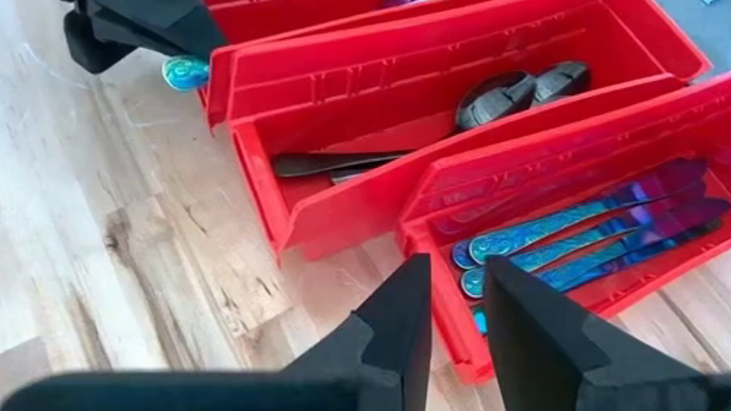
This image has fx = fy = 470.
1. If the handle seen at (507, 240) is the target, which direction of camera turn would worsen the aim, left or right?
Left.
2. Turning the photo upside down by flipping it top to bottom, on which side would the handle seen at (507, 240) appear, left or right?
Right.
